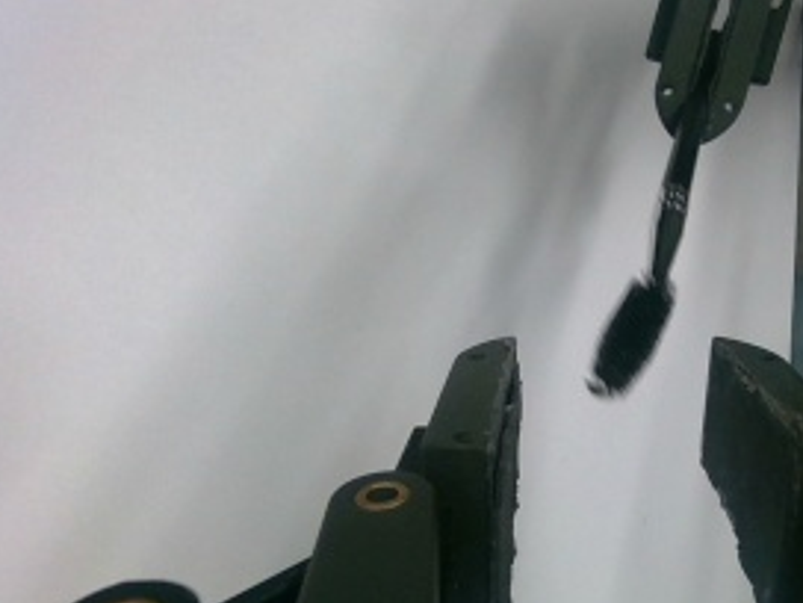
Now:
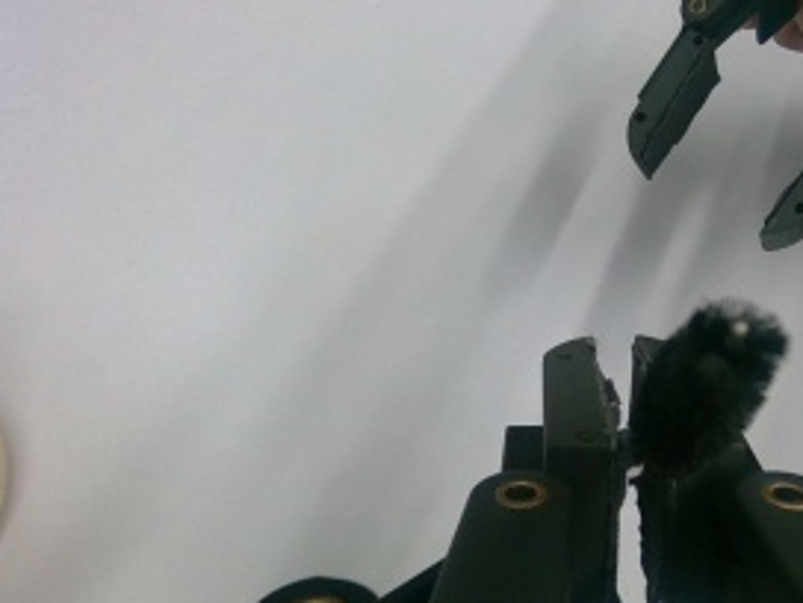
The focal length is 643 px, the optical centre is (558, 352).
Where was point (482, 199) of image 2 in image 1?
[350, 103]
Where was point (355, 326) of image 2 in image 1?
[213, 246]
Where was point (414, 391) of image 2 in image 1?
[284, 307]
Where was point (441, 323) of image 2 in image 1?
[310, 234]
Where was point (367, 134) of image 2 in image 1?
[217, 46]
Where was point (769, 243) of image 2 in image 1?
moved
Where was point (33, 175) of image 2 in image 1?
out of view
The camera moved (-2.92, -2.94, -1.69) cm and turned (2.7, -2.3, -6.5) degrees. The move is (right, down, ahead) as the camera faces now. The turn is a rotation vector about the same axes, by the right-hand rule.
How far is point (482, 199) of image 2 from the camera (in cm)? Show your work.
Match in image 1: (350, 103)
Lens distortion: small
Corrected for the turn = (350, 103) rotated by (-2.7, 2.3, 6.5) degrees = (408, 120)
Disparity in y = 120 - 199 = -79 px
Pixels from centre = 120 - 352 = -232 px
Depth = (focal length * move down - pixels from centre * move ahead) / disparity = (643 * (-2.94) - (-232) * (-1.69)) / (-79) = (-1890.42 - 392.08) / (-79) = -2282.5 / (-79) = 28.9 cm
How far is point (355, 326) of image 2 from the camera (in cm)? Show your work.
Match in image 1: (213, 246)
Lens distortion: small
Corrected for the turn = (213, 246) rotated by (-2.7, 2.3, 6.5) degrees = (260, 243)
Disparity in x = 260 - 355 = -95 px
Pixels from centre = 260 - 558 = -298 px
Depth = (focal length * move right - pixels from centre * move ahead) / disparity = (643 * (-2.92) - (-298) * (-1.69)) / (-95) = (-1877.56 - 503.62) / (-95) = -2381.18 / (-95) = 25.1 cm
